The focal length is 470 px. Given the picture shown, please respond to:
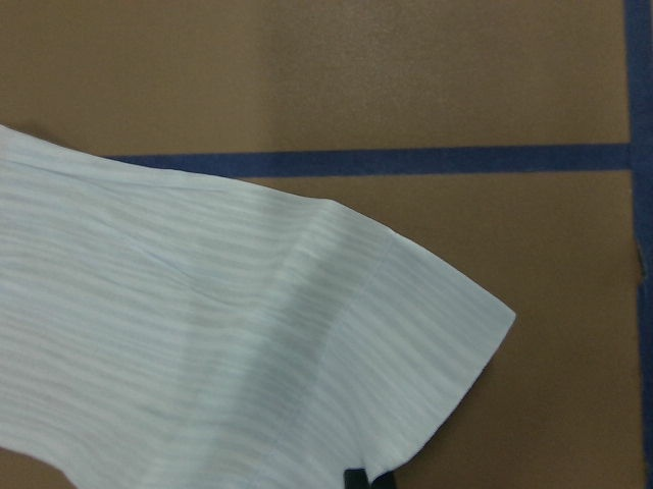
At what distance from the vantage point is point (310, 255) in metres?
0.177

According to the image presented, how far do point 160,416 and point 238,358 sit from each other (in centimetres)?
3.8

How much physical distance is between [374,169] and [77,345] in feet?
0.444

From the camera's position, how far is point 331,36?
188mm

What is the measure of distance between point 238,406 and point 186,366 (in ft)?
0.083

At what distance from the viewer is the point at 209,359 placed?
177mm

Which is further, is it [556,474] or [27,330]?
[27,330]

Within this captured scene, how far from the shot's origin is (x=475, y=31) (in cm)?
18.4

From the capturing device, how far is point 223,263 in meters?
0.182

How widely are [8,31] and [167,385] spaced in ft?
0.545

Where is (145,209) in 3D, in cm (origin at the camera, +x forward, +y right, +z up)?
(18.8, -7.3, 1.3)

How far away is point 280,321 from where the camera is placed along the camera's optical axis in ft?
0.576

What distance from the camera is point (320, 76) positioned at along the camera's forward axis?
0.614 ft

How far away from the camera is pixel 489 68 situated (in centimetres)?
18.2

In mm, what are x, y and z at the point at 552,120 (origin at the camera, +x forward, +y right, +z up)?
(178, 85, 46)

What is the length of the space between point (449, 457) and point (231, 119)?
0.153m

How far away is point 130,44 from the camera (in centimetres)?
19.6

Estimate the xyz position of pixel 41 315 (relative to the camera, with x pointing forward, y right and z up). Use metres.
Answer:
(0.188, -0.114, -0.029)

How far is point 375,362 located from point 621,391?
0.289 feet
